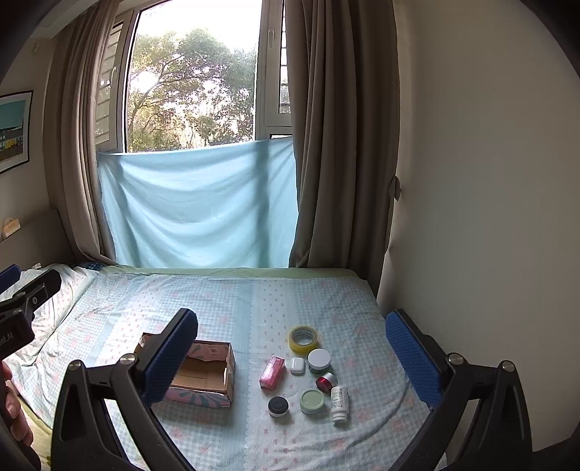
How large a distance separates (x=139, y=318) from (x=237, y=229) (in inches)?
28.94

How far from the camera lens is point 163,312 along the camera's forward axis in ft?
2.643

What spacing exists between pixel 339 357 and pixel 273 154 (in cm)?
98.4

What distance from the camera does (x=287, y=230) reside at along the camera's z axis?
1.282 m

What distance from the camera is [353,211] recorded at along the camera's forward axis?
104.6 centimetres

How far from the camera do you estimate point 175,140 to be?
103.9 centimetres

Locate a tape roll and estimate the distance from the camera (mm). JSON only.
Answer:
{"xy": [303, 339], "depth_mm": 736}

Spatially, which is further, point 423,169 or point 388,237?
point 388,237

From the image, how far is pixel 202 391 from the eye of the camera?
44.8 centimetres

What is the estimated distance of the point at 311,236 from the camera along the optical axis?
107.1cm

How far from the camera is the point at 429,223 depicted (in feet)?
2.415

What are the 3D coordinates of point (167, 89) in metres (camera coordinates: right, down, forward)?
(-0.709, -0.916, 0.891)

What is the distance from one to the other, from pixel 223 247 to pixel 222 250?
0.84 inches

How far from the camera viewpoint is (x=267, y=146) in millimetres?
1066

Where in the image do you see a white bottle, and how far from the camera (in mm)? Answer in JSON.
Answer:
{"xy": [340, 403], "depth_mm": 475}

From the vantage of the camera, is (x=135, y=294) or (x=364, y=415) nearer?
(x=364, y=415)

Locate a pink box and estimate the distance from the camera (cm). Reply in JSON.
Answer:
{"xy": [272, 371], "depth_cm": 57.8}

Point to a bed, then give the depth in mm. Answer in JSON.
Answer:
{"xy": [203, 301], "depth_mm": 891}

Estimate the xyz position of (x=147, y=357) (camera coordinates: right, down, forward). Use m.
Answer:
(-0.055, 0.043, 0.066)

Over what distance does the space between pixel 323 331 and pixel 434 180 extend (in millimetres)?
704

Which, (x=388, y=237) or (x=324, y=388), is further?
(x=388, y=237)
